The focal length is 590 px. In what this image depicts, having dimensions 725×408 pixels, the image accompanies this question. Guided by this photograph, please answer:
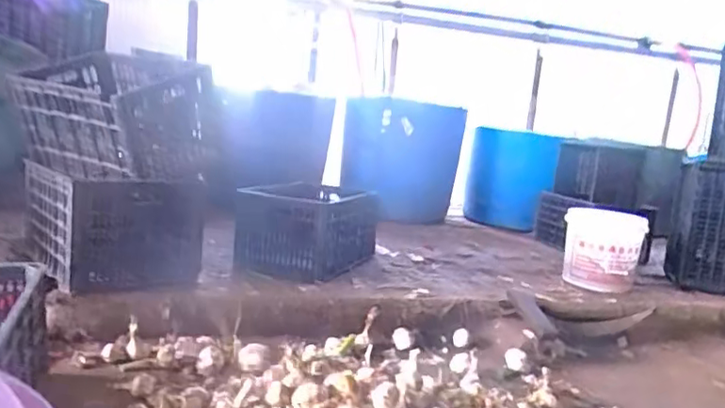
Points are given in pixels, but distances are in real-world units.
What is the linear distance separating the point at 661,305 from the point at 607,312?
165 millimetres

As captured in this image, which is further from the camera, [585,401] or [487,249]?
[487,249]

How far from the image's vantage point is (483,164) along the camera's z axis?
278.2cm

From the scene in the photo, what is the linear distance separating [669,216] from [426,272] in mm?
1036

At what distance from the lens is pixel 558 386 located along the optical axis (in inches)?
49.85

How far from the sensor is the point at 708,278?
1.97 metres

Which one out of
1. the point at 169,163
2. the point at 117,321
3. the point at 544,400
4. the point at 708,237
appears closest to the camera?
the point at 544,400

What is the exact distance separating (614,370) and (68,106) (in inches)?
58.38

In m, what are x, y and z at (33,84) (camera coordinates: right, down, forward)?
(-0.828, -0.302, 1.493)

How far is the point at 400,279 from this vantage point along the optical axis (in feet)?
5.96

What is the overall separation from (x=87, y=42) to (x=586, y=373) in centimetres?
186.4

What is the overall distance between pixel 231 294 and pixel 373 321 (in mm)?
360

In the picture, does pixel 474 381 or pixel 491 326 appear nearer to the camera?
pixel 474 381

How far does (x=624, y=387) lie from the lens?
1377mm

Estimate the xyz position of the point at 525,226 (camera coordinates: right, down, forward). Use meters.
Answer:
(0.770, 0.104, 2.796)

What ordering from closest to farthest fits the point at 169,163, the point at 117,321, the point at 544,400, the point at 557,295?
1. the point at 544,400
2. the point at 117,321
3. the point at 169,163
4. the point at 557,295

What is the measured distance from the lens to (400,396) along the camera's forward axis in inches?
34.45

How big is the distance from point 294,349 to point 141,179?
1.847 ft

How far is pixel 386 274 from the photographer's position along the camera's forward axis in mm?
1789

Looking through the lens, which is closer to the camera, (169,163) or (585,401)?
(585,401)

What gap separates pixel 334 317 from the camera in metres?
1.47

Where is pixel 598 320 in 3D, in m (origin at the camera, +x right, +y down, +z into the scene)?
(0.671, 0.331, 1.686)

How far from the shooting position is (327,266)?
1.61 metres
